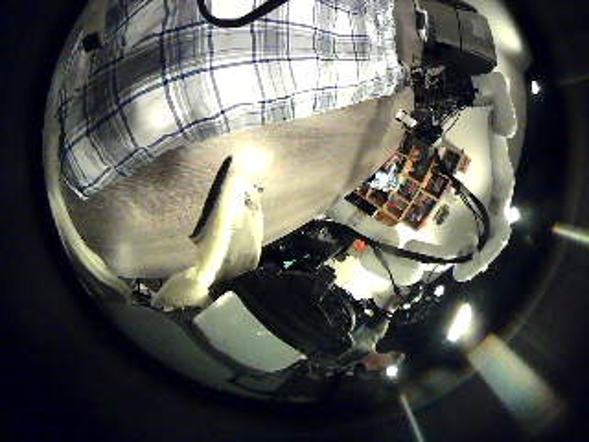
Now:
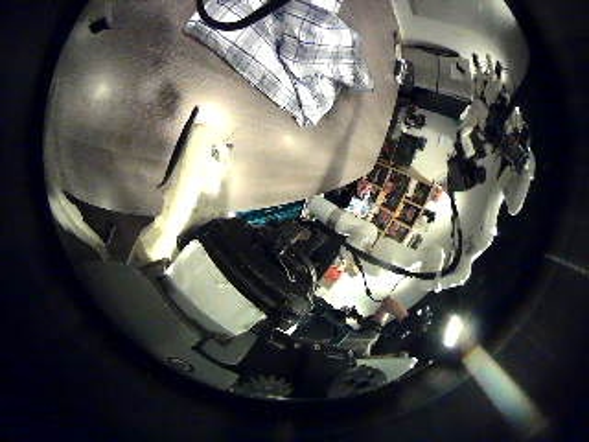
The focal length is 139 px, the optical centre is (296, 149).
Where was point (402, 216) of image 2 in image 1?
[430, 187]
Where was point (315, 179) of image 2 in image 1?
[323, 198]
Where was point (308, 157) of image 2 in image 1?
[305, 185]
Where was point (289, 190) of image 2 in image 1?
[286, 225]
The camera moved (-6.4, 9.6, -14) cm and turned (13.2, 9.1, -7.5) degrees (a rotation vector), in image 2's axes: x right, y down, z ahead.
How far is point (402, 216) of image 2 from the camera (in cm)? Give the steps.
In image 1: (430, 187)
Lens distortion: too large to triangulate
Estimated depth ≈ 182.9 cm
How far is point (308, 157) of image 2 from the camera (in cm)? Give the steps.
In image 1: (305, 185)
Lens distortion: small
Corrected for the turn = (305, 185) rotated by (-13.2, -9.1, 7.5) degrees = (275, 222)
Parallax in y = 222 − 157 = 65 px
Pixels from centre = 222 − 149 = 73 px
Depth = (focal length × move down − pixels from centre × move ahead) / parallax = (139 × 9.6 − 73 × (-14)) / 65 = (1334.4 − (-1022)) / 65 = 2356.4 / 65 = 36.3 cm
